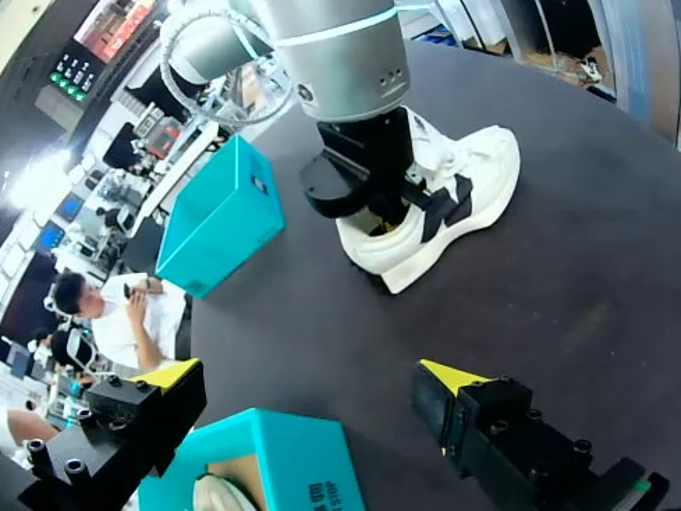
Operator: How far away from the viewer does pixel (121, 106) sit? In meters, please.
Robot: In this image, the depth of pixel (121, 106) is roughly 4.352 m.
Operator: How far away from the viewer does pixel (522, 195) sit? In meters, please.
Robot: In this image, the depth of pixel (522, 195) is roughly 0.339 m.
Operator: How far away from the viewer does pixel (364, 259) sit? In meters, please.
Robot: In this image, the depth of pixel (364, 259) is roughly 0.344 m.
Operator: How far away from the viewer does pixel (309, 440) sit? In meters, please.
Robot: In this image, the depth of pixel (309, 440) is roughly 0.263 m.
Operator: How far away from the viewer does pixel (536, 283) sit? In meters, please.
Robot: In this image, the depth of pixel (536, 283) is roughly 0.281 m.
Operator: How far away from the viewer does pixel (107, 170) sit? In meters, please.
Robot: In this image, the depth of pixel (107, 170) is roughly 4.732 m.
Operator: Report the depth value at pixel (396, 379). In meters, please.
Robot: The camera is separated from pixel (396, 379) by 0.324 m.
